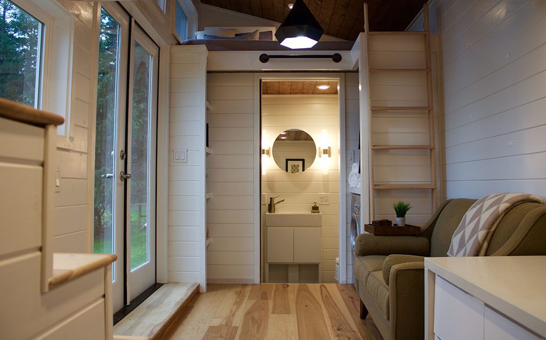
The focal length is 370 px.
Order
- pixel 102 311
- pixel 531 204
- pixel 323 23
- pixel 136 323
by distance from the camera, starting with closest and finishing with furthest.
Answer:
1. pixel 102 311
2. pixel 531 204
3. pixel 136 323
4. pixel 323 23

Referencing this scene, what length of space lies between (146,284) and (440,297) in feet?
8.14

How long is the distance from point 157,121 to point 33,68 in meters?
1.62

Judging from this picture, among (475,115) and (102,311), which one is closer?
(102,311)

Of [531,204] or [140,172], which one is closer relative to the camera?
[531,204]

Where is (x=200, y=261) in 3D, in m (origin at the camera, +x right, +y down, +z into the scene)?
(-0.66, 0.84, 3.44)

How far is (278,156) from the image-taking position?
16.4ft

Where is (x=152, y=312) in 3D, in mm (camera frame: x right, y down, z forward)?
(-833, 982, 2584)

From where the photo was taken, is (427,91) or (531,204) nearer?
(531,204)

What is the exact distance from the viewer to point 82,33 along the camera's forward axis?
2.01 meters

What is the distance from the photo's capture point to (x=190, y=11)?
15.1 feet

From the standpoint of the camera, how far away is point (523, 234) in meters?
1.69

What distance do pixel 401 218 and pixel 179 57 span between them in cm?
245

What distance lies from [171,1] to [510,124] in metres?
3.07

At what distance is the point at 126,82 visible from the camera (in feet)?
8.82

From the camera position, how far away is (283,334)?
2.50m

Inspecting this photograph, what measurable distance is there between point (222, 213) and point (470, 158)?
7.61 ft

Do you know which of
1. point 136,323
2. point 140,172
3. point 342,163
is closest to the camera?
point 136,323

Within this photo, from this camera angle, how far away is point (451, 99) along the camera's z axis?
121 inches

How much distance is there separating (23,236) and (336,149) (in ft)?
14.7

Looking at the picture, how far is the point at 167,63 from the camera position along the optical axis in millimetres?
3490

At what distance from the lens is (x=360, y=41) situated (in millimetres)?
3330

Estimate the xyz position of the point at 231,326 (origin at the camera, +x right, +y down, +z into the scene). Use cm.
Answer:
(-30, 110, 264)
